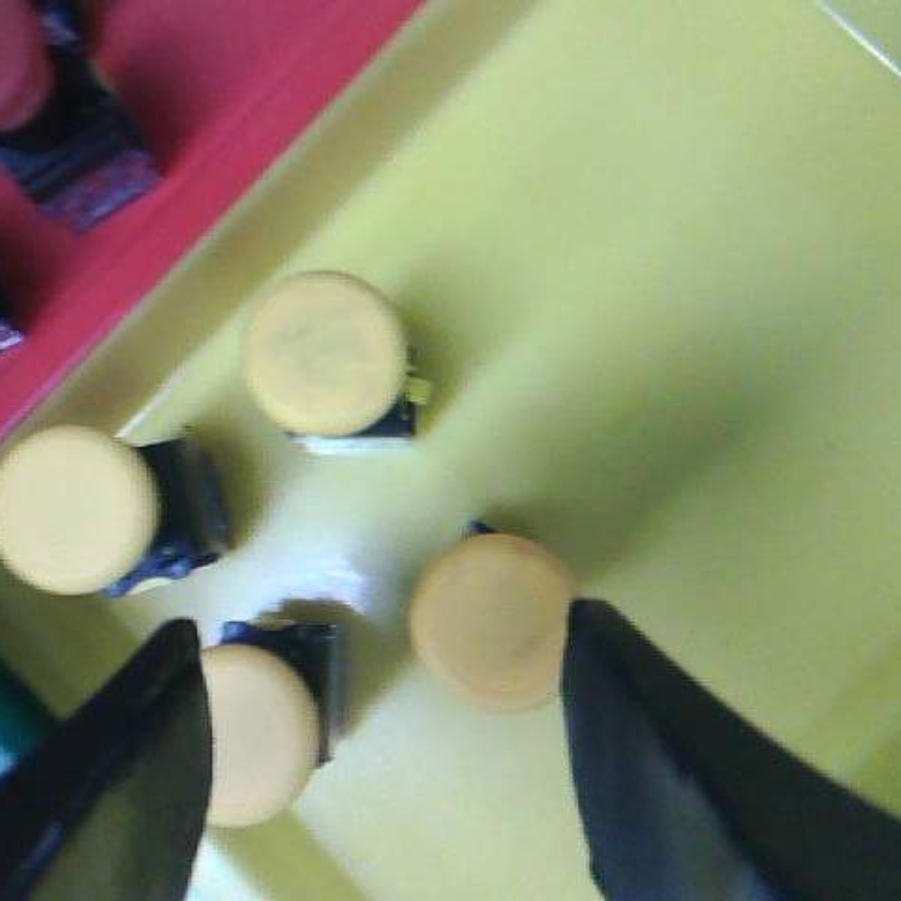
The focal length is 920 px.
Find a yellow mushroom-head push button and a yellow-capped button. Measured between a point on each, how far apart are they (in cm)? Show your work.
Yellow mushroom-head push button: pixel (490, 599), depth ≈ 20.3 cm
Yellow-capped button: pixel (70, 502), depth ≈ 20.6 cm
Difference in the image plane ≈ 9.6 cm
Depth difference = 20.6 - 20.3 = 0.3 cm
Straight-line distance = sqrt(difference in the image plane^2 + depth difference^2) = sqrt(9.6^2 + 0.3^2) = 9.6 cm
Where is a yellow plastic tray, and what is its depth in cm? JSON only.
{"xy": [671, 235], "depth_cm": 27.5}
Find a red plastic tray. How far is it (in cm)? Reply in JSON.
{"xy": [220, 79], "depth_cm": 29.3}
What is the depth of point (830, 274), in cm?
26.8
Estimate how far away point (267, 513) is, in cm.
27.9
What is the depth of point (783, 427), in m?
0.265
